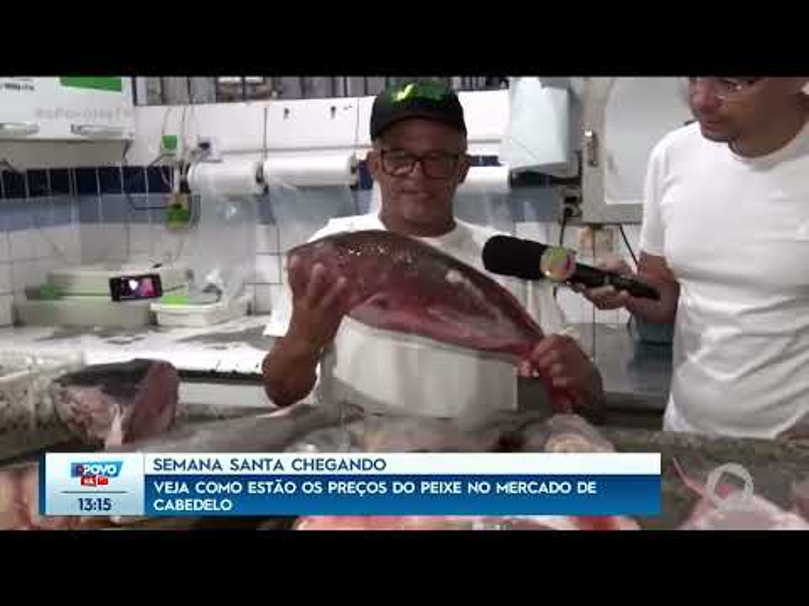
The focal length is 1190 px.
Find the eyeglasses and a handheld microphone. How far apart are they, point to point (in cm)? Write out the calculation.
Eyeglasses: pixel (427, 164), depth ≈ 208.6 cm
Handheld microphone: pixel (553, 266), depth ≈ 199.5 cm
Difference across the image ≈ 27.9 cm
Depth difference = 208.6 - 199.5 = 9.1 cm
Distance = √(difference across the image² + depth difference²) = √(27.9² + 9.1²) = 29.3 cm
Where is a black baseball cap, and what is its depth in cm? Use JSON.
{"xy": [417, 105], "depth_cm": 202.9}
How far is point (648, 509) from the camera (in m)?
1.833
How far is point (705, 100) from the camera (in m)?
2.013
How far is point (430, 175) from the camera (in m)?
2.099
